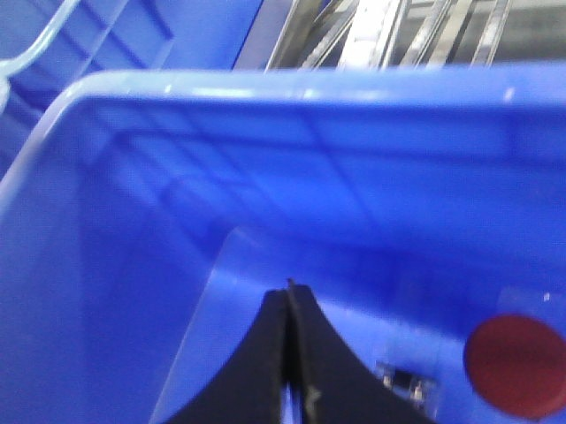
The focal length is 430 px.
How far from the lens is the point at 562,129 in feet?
0.412

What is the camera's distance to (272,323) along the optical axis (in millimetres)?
92

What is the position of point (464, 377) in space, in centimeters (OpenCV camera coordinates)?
(9.8, 9.4, 23.4)

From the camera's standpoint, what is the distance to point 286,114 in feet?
0.546

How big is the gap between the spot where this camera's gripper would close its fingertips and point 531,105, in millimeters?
89

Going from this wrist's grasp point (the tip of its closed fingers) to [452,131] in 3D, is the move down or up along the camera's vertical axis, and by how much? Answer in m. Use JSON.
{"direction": "up", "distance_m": 0.055}

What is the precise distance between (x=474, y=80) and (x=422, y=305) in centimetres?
16.2

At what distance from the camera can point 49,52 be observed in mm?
268

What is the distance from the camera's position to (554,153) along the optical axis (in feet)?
0.448

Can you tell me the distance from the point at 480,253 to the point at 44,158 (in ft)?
0.742

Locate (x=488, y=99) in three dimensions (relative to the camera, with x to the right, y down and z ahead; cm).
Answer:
(6.0, -3.0, 12.7)

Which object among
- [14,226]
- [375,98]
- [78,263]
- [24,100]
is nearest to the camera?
[375,98]

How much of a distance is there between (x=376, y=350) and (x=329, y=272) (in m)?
0.057

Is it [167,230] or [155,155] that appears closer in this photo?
[155,155]

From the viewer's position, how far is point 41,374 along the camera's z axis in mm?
226

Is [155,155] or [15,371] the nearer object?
[15,371]

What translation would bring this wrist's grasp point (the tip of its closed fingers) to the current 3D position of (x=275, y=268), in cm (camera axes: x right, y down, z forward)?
(-0.6, 1.5, 19.2)

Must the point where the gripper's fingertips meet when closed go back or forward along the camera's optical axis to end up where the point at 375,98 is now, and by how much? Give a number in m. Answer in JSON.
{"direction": "forward", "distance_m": 0.027}

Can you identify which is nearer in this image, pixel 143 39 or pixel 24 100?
pixel 24 100

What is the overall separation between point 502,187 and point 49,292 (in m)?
0.216

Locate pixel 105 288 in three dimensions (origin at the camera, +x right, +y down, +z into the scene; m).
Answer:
(-0.101, 0.050, 0.254)

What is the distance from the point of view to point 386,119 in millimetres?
148

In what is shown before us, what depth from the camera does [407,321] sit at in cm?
25.7

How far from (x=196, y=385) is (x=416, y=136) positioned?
9.06 inches

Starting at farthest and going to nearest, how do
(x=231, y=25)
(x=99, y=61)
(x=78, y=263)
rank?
(x=231, y=25) > (x=99, y=61) > (x=78, y=263)

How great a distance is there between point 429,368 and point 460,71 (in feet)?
0.569

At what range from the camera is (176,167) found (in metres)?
0.265
